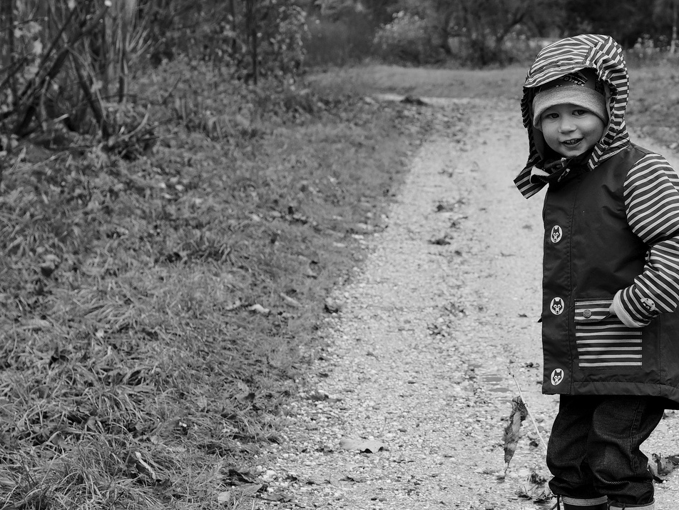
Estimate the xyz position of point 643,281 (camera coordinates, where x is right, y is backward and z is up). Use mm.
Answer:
(853, -3197, -75)

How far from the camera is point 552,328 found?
11.2 ft

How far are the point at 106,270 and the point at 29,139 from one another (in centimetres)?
266

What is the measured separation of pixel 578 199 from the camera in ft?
11.1

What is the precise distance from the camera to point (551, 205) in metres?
3.46

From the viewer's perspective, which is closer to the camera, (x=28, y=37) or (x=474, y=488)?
(x=474, y=488)

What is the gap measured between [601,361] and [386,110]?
1447 cm

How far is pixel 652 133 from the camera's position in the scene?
49.0 feet

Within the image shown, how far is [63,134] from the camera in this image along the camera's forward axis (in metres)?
9.50

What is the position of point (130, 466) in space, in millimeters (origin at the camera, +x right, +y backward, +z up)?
(-796, -4372, -801)

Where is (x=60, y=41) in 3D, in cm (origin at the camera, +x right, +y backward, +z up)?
(-224, -917, 172)

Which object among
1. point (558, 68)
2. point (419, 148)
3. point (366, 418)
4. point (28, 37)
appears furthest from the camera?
point (419, 148)

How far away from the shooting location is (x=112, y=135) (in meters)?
9.68

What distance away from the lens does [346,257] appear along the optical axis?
26.9ft

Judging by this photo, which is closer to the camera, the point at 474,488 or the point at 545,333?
the point at 545,333

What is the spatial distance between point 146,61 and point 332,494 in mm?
9425

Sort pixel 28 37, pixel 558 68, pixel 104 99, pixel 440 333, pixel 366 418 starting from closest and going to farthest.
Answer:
pixel 558 68, pixel 366 418, pixel 440 333, pixel 28 37, pixel 104 99

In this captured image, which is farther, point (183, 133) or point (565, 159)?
point (183, 133)

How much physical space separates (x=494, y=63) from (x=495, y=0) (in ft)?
6.20

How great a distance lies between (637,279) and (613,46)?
731 mm

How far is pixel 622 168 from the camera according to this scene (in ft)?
10.9

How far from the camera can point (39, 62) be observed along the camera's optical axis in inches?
334

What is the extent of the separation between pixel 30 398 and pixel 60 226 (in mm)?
2705
